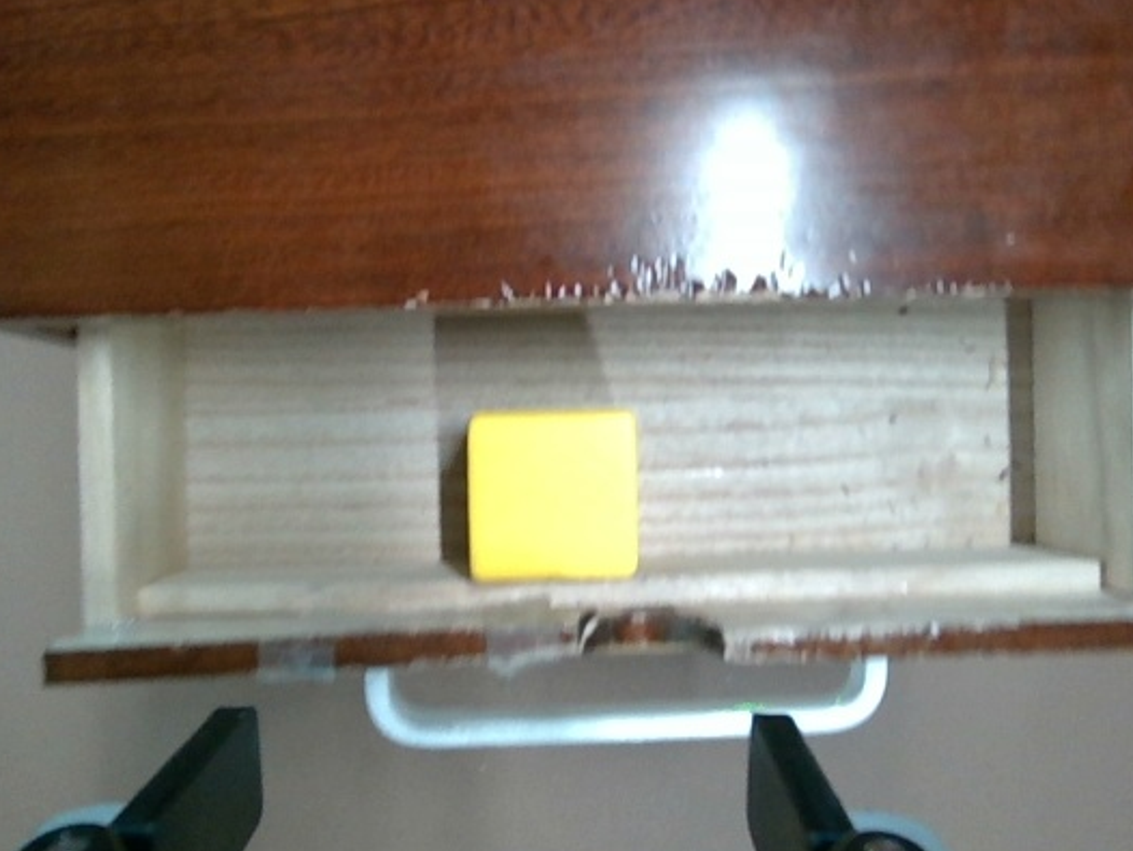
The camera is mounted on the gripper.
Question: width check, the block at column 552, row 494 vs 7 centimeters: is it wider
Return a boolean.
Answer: False

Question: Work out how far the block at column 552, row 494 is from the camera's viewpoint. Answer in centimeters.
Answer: 24.6 centimeters

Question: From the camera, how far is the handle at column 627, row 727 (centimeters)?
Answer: 29.0 centimeters

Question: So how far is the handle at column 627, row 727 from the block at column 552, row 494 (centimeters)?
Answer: 9.9 centimeters

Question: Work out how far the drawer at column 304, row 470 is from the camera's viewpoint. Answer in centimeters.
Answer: 28.6 centimeters

